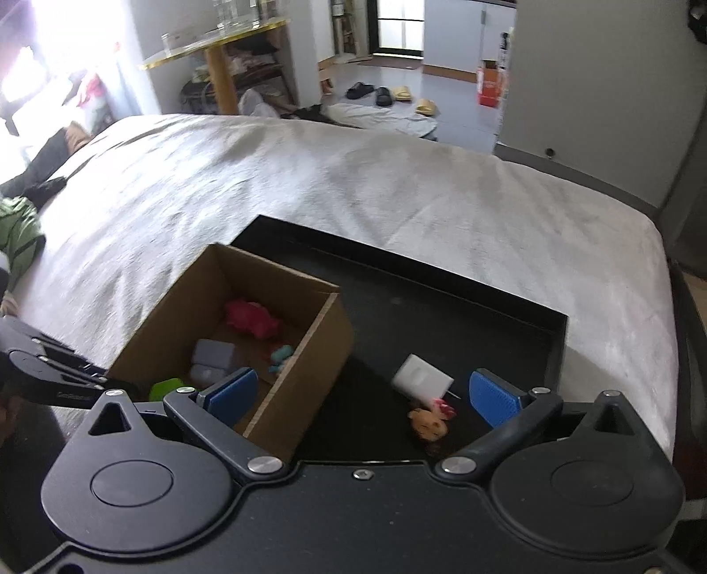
Along the viewing direction, how far away is the cardboard box at (176,309)? Roughly is fine. approx. 29 cm
I'd like to know which is nearer the camera: the small doll at (431,419) or the table at (217,39). the small doll
In terms of distance from the camera, does pixel (424,432) exceed the black tray at (442,309)? no
Please report the distance between the lens and the white blanket at (353,186). Roughly is fine. approx. 55 cm
Distance from the cardboard box at (176,309) to the small doll at (431,419)? Roughly is fine. approx. 27 cm
Need depth of the white block at (421,377) from the camera. Roughly is fine. approx. 30 cm
How much is the distance from the table at (217,39) to the white block at (421,377)? Roughly is fine. approx. 103 cm
Which of pixel (250,81) and pixel (430,316) is at the greater distance from the camera? pixel (250,81)
